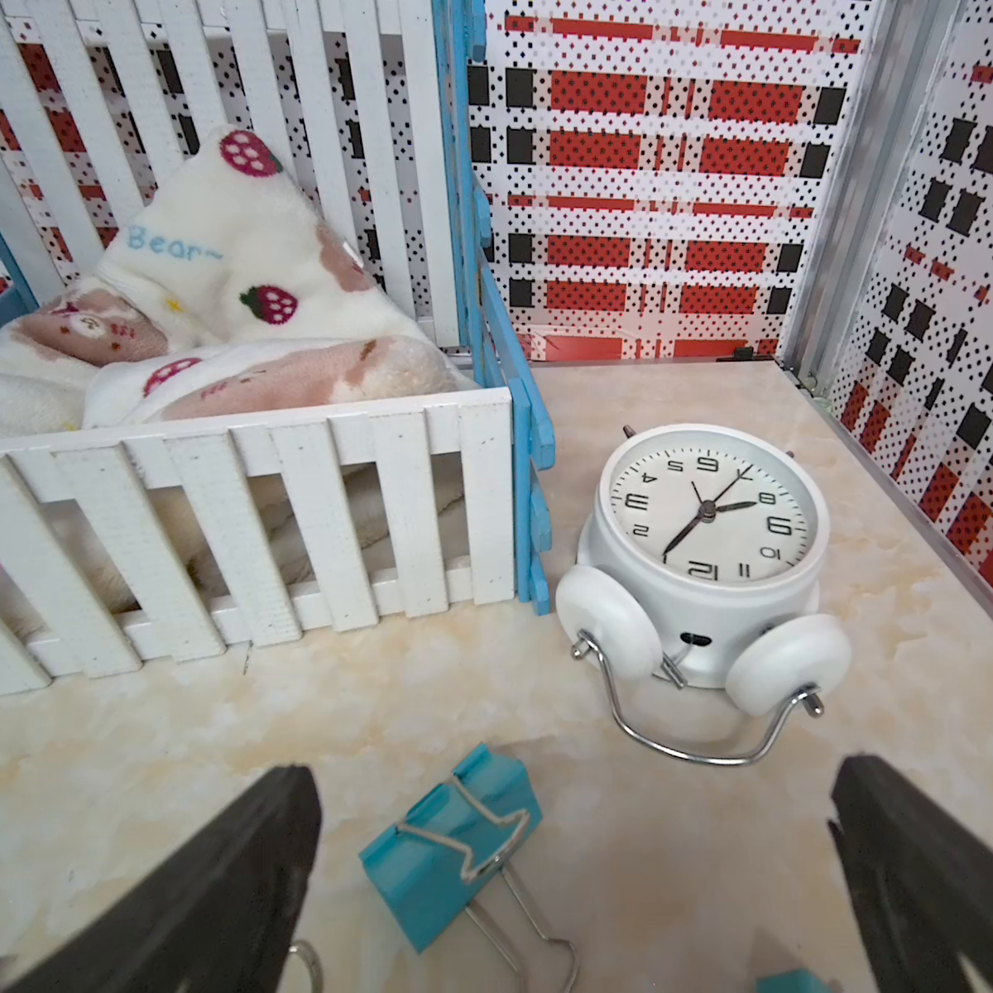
Question: What left-right shift would put the TCP in line with the teal binder clip at (x=461, y=832)? A rough figure will do. Use a full sentence.
Answer: For the fingers to line up with the teal binder clip at (x=461, y=832), the hand should shift 0.03 metres left.

Question: Project the fingertip-to-white alarm clock vector onto the approach axis: how long is it? A rough figure will do. Use a full sentence.
Answer: Moving straight along its axis, the tool tip reaches the level of the white alarm clock after 0.11 metres.

Question: Is the gripper going to be short of the teal binder clip at (x=461, y=832) even after moving 0.03 metres in the direction it points? Return a boolean.
Answer: True

